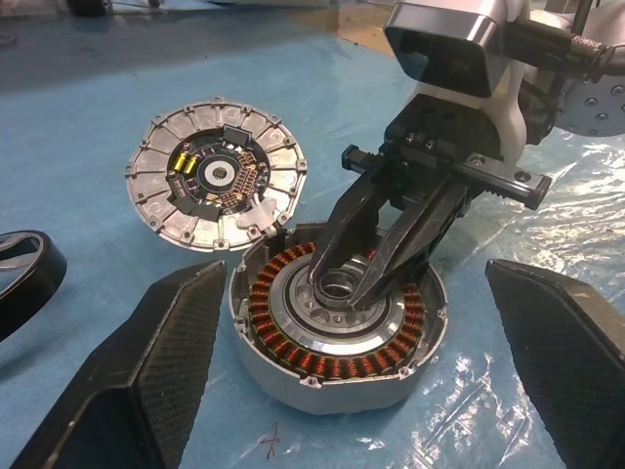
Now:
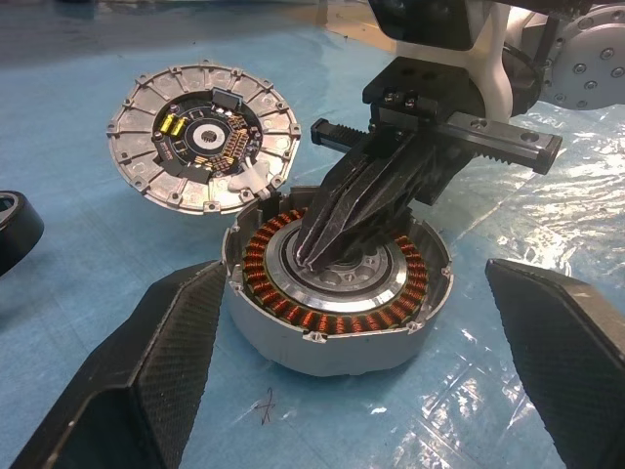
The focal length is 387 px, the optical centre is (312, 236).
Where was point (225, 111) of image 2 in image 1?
[235, 147]
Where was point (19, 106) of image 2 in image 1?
[41, 131]
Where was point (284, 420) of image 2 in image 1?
[288, 455]
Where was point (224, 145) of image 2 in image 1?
[233, 181]
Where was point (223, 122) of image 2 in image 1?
[233, 158]
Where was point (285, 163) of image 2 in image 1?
[291, 199]
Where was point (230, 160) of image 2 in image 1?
[239, 196]
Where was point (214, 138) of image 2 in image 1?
[224, 174]
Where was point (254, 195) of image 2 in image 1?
[261, 233]
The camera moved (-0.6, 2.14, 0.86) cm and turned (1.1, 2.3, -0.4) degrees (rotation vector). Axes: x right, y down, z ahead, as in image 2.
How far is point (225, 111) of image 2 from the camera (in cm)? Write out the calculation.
Match in image 1: (235, 147)
Lens distortion: small
With the camera's turn undone = (235, 147) rotated by (-1.1, -2.3, 0.4) degrees = (220, 153)
Disparity in y = 153 - 111 = 42 px
Pixels from centre = 153 - 236 = -83 px
Depth = (focal length · move down - pixels from centre · move ahead) / disparity = (387 · 2.14 - (-83) · 0.86) / 42 = (828.18 - (-71.38)) / 42 = 899.56 / 42 = 21.4 cm
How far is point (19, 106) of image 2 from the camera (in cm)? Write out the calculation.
Match in image 1: (41, 131)
Lens distortion: small
With the camera's turn undone = (41, 131) rotated by (-1.1, -2.3, 0.4) degrees = (19, 134)
Disparity in y = 134 - 106 = 28 px
Pixels from centre = 134 - 236 = -102 px
Depth = (focal length · move down - pixels from centre · move ahead) / disparity = (387 · 2.14 - (-102) · 0.86) / 28 = (828.18 - (-87.72)) / 28 = 915.9 / 28 = 32.7 cm
